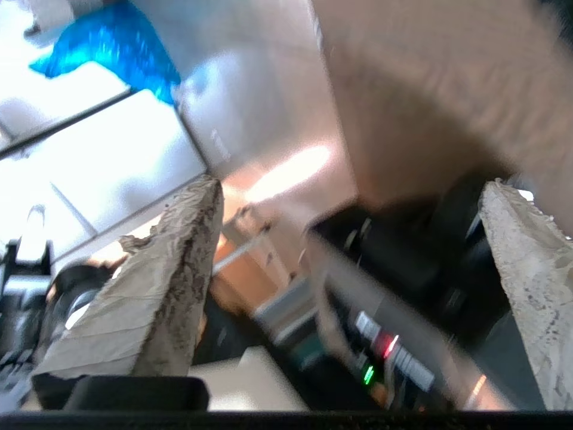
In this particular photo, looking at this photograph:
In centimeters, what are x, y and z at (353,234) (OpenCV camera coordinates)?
(8.1, 2.4, 46.4)

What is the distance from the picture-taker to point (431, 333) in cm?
34.0

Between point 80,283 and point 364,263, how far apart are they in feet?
1.35

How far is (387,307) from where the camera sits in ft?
1.28

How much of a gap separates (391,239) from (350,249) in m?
0.05

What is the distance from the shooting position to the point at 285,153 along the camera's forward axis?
1094 millimetres

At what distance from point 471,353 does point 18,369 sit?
0.60 m

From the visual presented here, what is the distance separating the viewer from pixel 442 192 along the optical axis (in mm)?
582

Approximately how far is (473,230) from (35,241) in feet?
1.77

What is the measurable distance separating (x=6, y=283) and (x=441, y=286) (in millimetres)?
531

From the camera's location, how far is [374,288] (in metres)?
0.39

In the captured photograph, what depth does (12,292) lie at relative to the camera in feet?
1.74

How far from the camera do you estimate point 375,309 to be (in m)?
0.42

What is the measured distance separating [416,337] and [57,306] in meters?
0.48

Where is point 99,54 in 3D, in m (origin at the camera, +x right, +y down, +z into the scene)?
(-0.825, -0.712, 1.786)

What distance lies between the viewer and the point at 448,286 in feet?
1.21

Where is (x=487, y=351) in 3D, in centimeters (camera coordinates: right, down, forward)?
(16.8, 11.4, 30.7)

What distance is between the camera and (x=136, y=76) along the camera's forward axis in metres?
1.84
